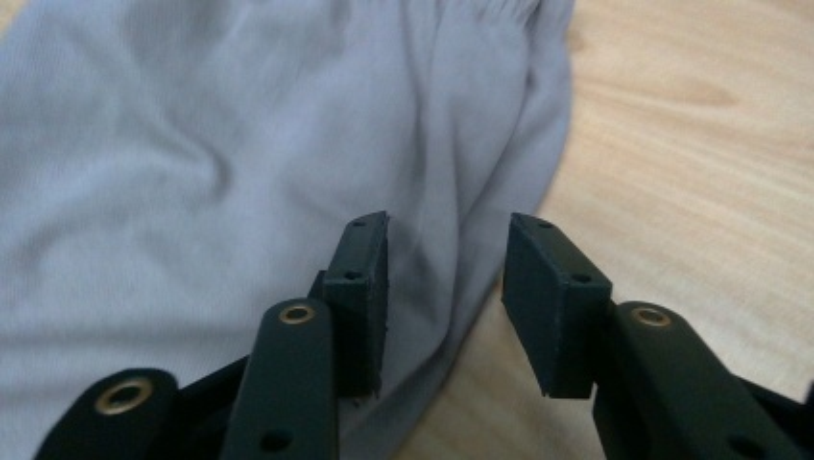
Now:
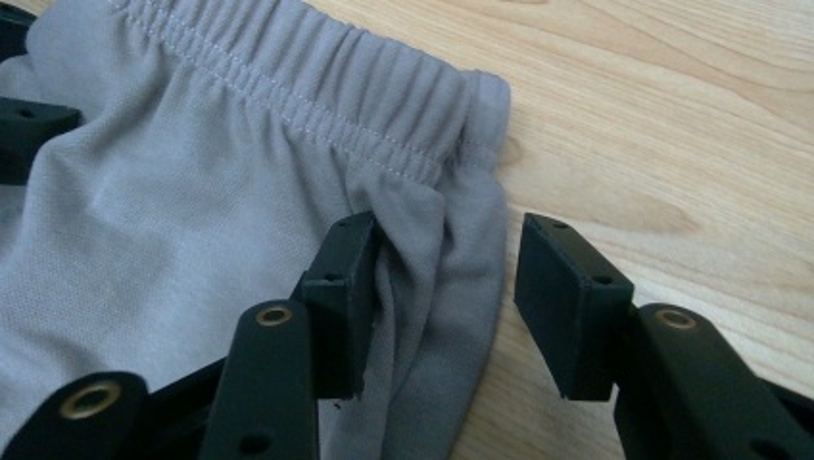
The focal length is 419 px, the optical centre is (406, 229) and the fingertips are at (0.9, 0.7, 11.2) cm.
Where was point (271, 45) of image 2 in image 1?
out of view
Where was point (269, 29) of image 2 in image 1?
out of view
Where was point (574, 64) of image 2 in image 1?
out of view
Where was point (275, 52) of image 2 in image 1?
out of view
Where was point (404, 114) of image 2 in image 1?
out of view
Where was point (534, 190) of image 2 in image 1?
[595, 69]
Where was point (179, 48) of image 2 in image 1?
out of view
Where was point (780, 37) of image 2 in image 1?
out of view
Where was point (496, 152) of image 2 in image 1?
[565, 30]
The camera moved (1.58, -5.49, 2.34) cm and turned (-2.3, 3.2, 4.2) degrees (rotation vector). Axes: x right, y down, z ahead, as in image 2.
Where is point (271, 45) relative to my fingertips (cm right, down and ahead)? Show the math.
Match in image 1: out of view, so can't triangulate
Depth ≈ 11.1 cm
Right of the camera = (x − centre x) × depth ÷ focal length = (271 − 406) × 11.1 ÷ 419 = -3.6 cm
Down from the camera = (y − centre y) × depth ÷ focal length = (45 − 229) × 11.1 ÷ 419 = -4.9 cm
Offset = (right, down, depth) − fingertips = (-3.6, -4.9, 11.1) − (0.9, 0.7, 11.2) = (-4.5, -5.6, -0.1) cm
Between the fingers? no
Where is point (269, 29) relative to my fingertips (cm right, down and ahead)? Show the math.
Match in image 1: out of view, so can't triangulate
Depth ≈ 11.2 cm
Right of the camera = (x − centre x) × depth ÷ focal length = (269 − 406) × 11.2 ÷ 419 = -3.7 cm
Down from the camera = (y − centre y) × depth ÷ focal length = (29 − 229) × 11.2 ÷ 419 = -5.3 cm
Offset = (right, down, depth) − fingertips = (-3.7, -5.3, 11.2) − (0.9, 0.7, 11.2) = (-4.6, -6.0, 0.0) cm
Between the fingers? no
